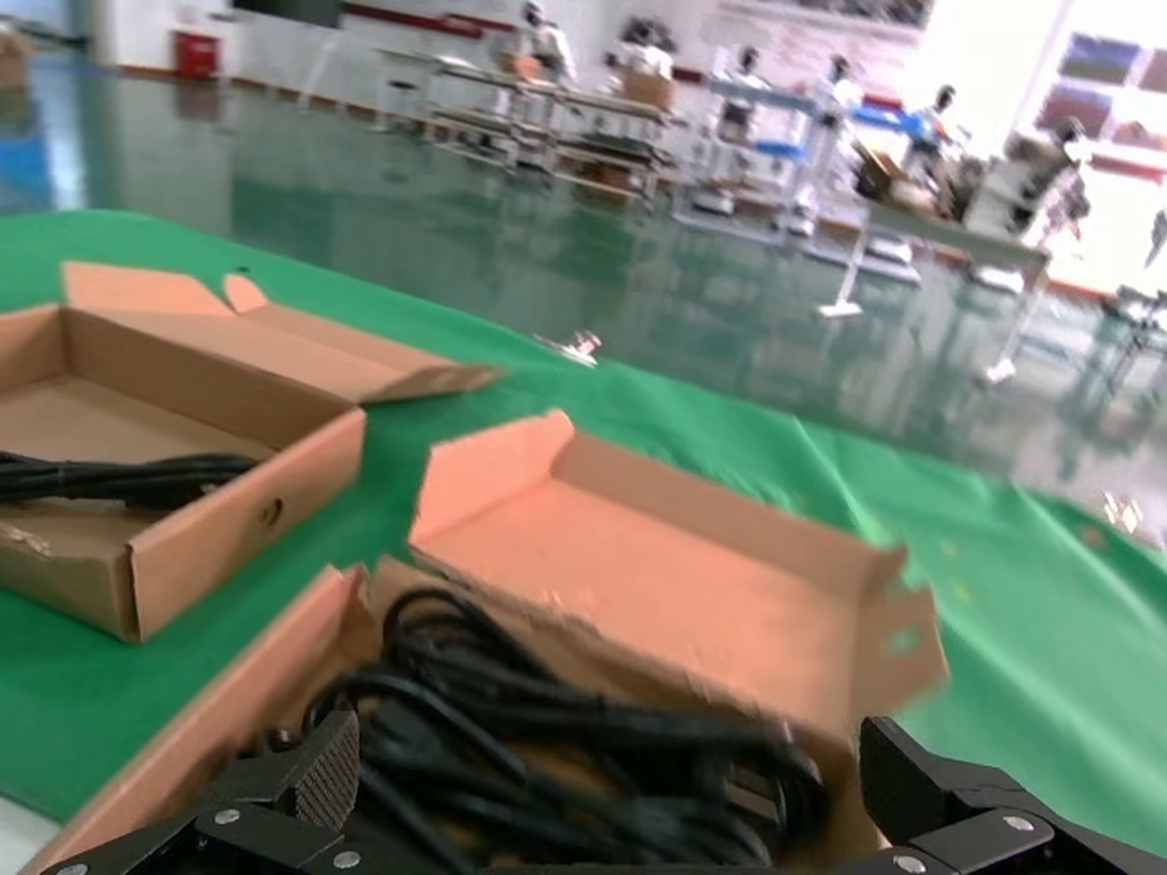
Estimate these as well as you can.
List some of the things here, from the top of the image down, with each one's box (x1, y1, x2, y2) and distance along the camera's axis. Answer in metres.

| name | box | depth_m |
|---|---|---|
| red box | [173, 31, 221, 80] | 5.838 |
| white workbench | [372, 47, 443, 131] | 5.452 |
| open cardboard box | [622, 69, 676, 111] | 4.774 |
| white workbench | [819, 202, 1052, 385] | 2.704 |
| open cardboard box | [0, 264, 492, 640] | 0.488 |
| open cardboard box | [24, 414, 946, 873] | 0.417 |
| black cable | [0, 452, 255, 510] | 0.374 |
| black cable | [305, 589, 828, 875] | 0.281 |

